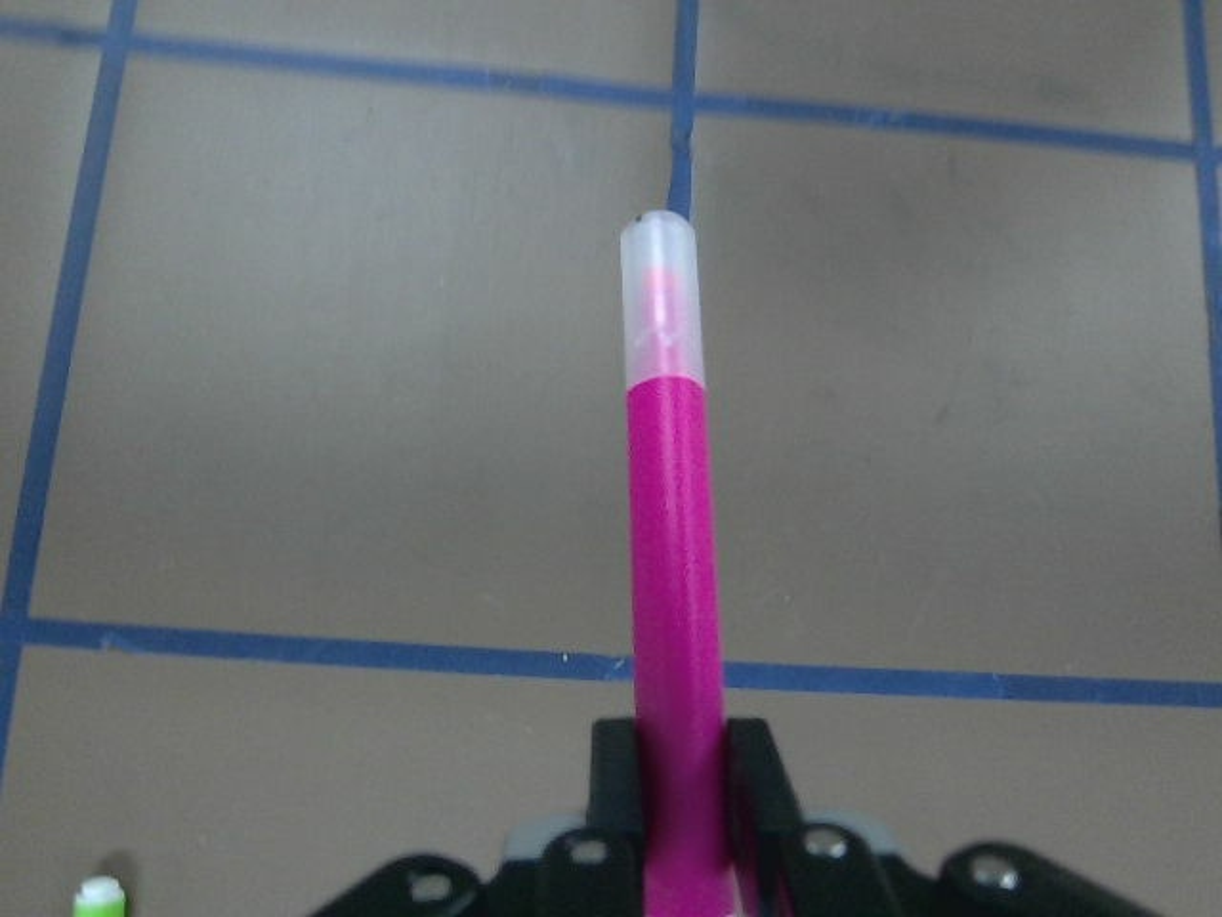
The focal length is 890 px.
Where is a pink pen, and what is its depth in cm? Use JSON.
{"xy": [680, 721], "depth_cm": 14.7}
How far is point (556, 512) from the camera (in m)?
0.35
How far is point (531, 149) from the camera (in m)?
0.38
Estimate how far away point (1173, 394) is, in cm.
37.7
